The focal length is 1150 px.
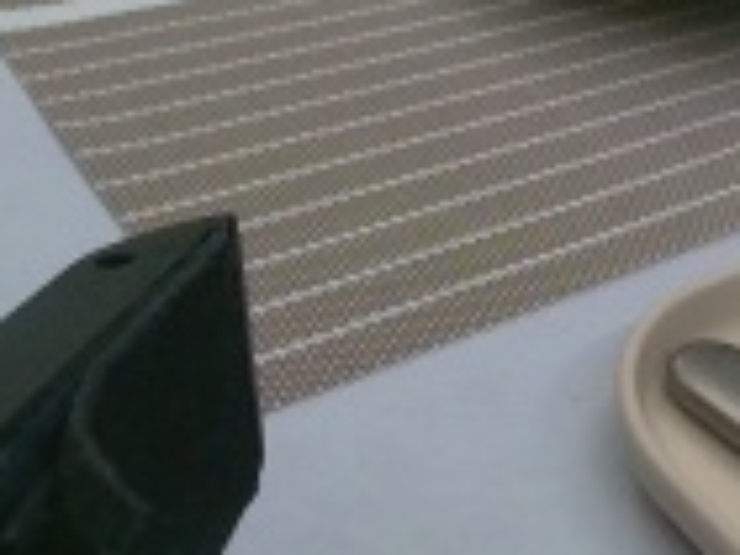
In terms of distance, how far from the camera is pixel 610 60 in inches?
11.80

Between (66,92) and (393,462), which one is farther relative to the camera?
(66,92)

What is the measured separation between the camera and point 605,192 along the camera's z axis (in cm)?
25.1

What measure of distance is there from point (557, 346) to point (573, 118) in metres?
0.082

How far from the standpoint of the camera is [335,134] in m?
0.270

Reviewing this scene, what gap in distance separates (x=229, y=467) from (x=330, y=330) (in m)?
0.125

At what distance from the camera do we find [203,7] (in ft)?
1.050

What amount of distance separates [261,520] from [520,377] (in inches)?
2.04

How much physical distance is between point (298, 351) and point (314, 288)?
0.018m

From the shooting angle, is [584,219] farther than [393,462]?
Yes

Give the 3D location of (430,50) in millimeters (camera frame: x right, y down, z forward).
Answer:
(16, -59, 302)

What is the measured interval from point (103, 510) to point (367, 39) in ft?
0.796

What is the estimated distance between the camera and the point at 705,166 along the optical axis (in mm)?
259

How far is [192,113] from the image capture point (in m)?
0.278

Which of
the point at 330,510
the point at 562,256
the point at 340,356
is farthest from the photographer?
the point at 562,256

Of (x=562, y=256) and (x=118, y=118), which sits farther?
(x=118, y=118)

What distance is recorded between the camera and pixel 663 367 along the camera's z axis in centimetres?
19.6

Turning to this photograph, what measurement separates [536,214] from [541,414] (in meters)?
0.060

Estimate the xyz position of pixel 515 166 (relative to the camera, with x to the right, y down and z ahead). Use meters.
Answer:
(0.033, -0.025, 0.259)

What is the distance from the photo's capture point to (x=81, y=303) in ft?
0.277

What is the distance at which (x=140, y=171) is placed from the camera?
0.259 meters

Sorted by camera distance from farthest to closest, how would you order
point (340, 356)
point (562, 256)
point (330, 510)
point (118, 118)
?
1. point (118, 118)
2. point (562, 256)
3. point (340, 356)
4. point (330, 510)

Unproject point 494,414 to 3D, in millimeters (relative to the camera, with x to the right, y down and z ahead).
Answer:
(22, 24, 200)
